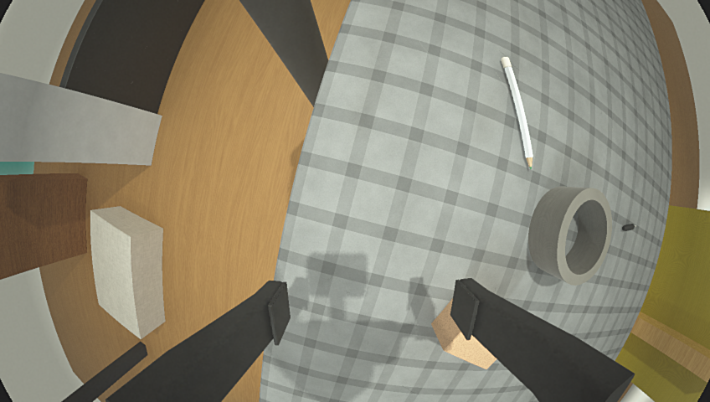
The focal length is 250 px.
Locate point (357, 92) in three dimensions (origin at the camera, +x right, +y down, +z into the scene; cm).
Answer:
(0.2, -9.8, 20.9)

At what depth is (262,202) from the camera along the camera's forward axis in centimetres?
107.5

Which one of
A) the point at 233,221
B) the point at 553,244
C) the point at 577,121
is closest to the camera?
the point at 553,244

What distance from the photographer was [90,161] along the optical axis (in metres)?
0.642

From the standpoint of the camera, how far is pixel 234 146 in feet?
3.476

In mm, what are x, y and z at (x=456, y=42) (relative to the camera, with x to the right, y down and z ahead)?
(104, -162, 201)

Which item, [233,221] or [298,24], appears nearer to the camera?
[298,24]

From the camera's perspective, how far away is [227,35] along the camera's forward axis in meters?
1.013

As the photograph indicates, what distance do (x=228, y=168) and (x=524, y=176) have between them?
45.94 inches

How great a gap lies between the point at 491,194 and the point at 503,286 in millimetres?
100

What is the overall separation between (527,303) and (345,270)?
0.704 ft

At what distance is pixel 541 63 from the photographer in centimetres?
19.8

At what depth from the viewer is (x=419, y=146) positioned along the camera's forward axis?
212 mm

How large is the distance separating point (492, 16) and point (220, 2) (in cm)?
160.4

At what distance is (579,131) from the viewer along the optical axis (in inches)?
7.95

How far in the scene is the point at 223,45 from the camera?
40.11 inches

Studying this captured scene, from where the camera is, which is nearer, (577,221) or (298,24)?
(577,221)
